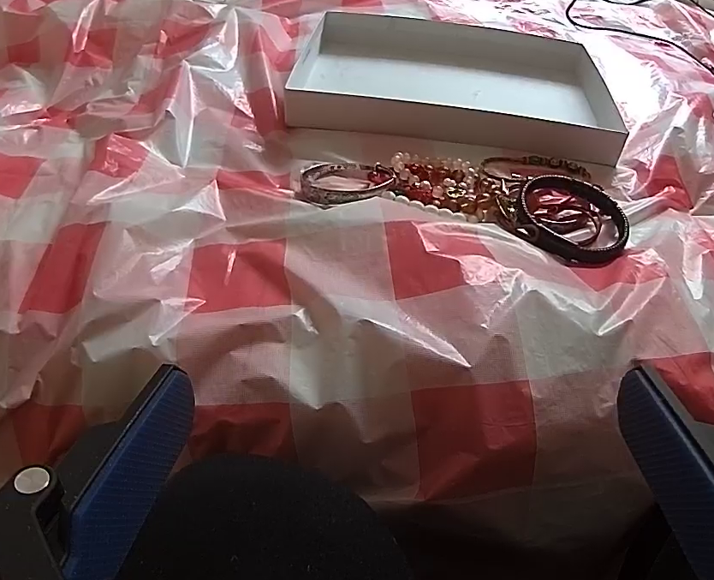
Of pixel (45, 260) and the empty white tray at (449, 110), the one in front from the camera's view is pixel (45, 260).
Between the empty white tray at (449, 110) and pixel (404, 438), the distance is 0.264 m.
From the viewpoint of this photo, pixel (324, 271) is 0.284 m away.
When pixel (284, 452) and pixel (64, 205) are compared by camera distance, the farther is pixel (64, 205).
